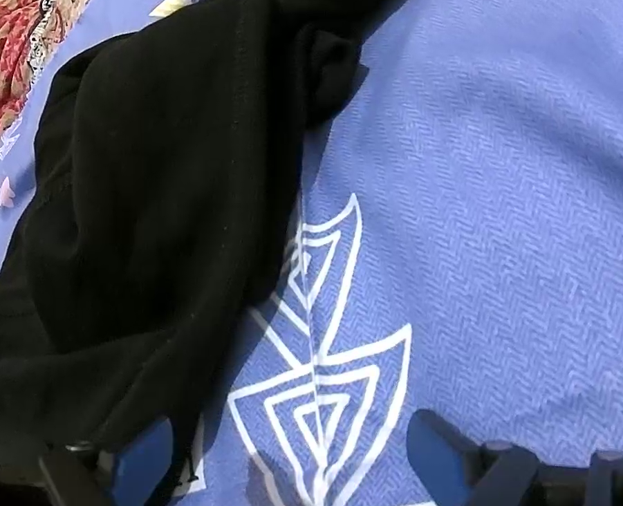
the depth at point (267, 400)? 0.185 meters
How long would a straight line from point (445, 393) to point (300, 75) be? 0.159 meters
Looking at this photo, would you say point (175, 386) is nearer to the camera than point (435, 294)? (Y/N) N
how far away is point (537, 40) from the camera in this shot 0.167 meters
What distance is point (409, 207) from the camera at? 0.178 meters
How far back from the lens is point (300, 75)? 0.232 meters
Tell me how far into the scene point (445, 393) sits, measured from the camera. 0.138 meters
